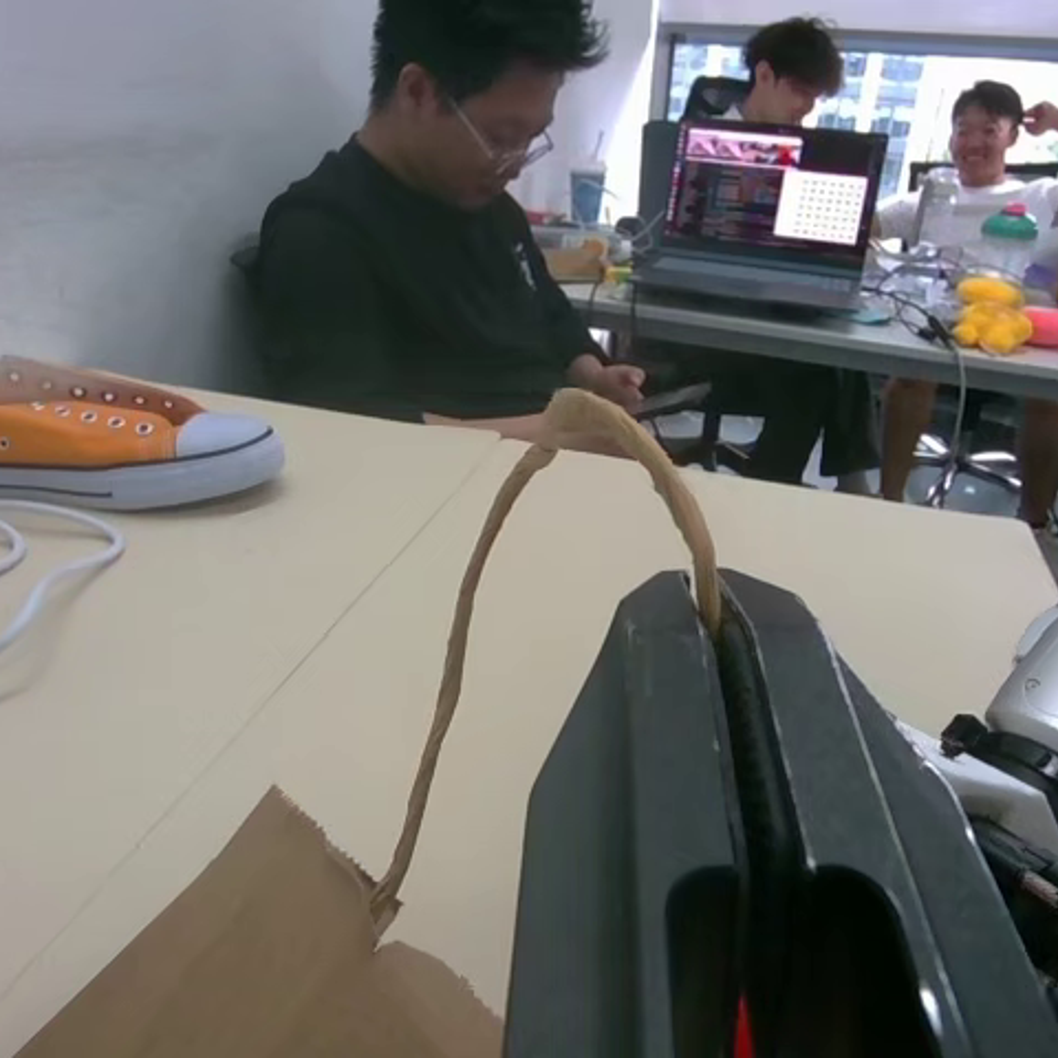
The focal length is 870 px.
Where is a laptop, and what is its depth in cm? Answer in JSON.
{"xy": [770, 203], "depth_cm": 127.5}
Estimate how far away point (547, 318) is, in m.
1.125
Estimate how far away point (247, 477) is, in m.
0.567
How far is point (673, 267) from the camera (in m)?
1.272
